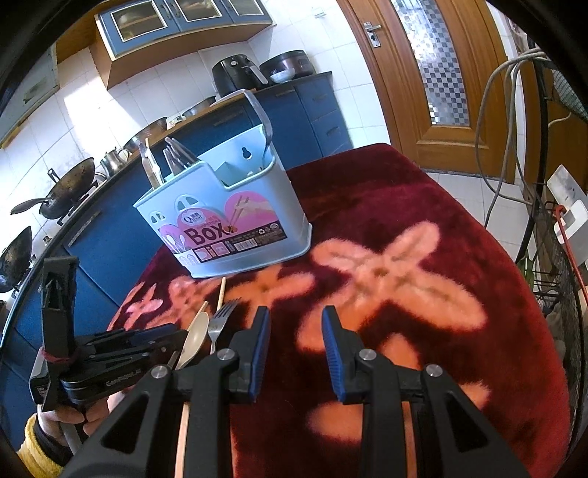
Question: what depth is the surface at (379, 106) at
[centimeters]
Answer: 114.6cm, roughly.

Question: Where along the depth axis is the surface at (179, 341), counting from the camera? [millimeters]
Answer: It's roughly 196mm from the lens.

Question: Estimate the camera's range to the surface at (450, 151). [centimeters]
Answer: The surface at (450, 151) sits about 104.9cm away.

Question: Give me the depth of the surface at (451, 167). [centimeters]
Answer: Depth: 112.3cm.

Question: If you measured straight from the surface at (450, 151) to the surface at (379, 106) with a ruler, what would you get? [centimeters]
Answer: Roughly 53.8cm.

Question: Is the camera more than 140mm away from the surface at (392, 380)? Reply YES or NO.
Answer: NO

